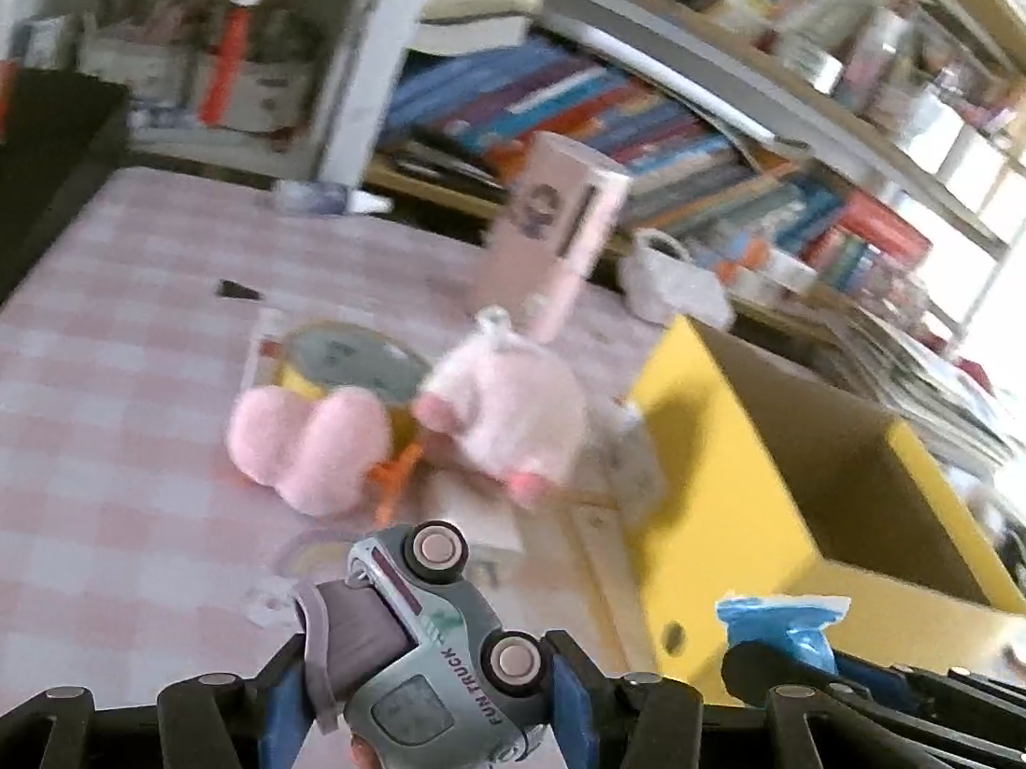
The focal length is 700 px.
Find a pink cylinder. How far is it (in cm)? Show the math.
Position in the image: (544, 246)
Opposite edges: (500, 214), (595, 262)
Size in pixels = √((595 − 500)² + (262 − 214)²) = 106 px
Actual size ≈ 8.4 cm
Distance = focal length × actual size / size in pixels = 700 × 8.4 / 106 = 55.5 cm
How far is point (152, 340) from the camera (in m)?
0.404
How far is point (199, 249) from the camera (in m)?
0.507
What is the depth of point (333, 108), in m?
0.611
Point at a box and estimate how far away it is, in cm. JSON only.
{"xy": [845, 506], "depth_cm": 52.0}
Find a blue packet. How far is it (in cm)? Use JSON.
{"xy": [783, 620], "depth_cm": 19.7}
